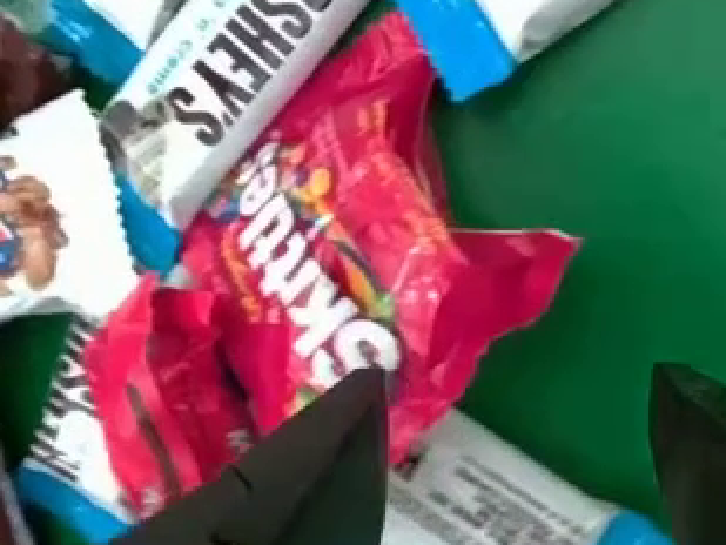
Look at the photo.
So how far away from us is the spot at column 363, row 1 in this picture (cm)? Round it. 15
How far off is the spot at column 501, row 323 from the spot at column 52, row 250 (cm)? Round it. 10
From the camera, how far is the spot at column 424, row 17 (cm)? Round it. 14
